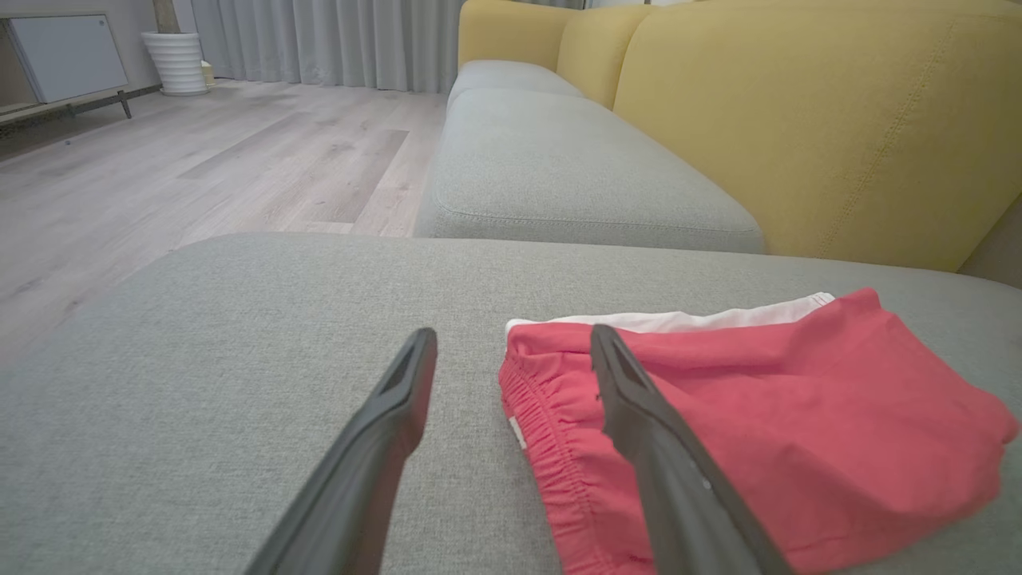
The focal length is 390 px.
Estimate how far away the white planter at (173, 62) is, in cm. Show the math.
Physical size ~ 27.5 cm
Endpoints: (156, 66), (200, 58)
Size in the image = sqrt((200 - 156)**2 + (66 - 58)**2) = 45 px
Depth = focal length * physical size / size in the image = 390 * 27.5 / 45 = 238.3 cm
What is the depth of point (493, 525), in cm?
17.0
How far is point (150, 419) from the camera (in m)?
0.20
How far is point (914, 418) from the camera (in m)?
0.19
